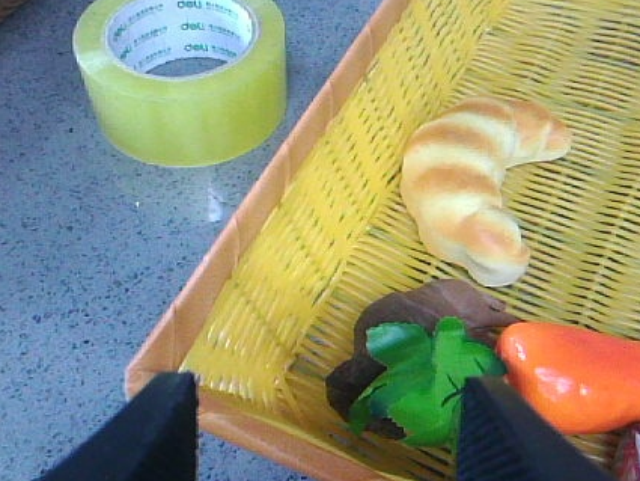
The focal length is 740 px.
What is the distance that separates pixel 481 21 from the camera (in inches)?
17.46

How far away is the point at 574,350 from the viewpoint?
26.7 cm

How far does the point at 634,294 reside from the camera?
0.340m

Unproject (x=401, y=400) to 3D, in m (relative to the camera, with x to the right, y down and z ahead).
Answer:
(0.027, 0.052, 0.243)

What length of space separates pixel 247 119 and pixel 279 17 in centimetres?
6.1

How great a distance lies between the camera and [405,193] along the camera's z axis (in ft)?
1.168

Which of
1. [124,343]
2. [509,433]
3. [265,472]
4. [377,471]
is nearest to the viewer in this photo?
[509,433]

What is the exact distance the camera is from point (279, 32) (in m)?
0.400

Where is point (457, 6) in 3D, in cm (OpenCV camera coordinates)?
(7.7, -13.1, 41.7)

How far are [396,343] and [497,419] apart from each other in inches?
7.07

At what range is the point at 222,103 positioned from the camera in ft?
1.239

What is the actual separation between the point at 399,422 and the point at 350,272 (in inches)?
4.26

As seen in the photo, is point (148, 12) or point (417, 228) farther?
point (148, 12)

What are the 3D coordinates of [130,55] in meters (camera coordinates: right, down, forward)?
(-0.106, -0.103, 0.419)

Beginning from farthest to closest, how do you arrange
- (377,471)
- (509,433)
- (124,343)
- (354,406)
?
(124,343), (354,406), (377,471), (509,433)

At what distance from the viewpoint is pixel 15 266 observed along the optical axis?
0.359 m

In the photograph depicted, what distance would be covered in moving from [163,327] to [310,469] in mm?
68

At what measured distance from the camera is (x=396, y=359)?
0.893 feet

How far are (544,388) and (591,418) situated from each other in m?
0.021

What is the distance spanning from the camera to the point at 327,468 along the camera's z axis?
8.64 inches

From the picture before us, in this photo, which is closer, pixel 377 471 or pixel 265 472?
pixel 377 471

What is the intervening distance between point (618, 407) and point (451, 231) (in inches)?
4.12

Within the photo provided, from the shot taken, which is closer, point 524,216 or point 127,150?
point 524,216
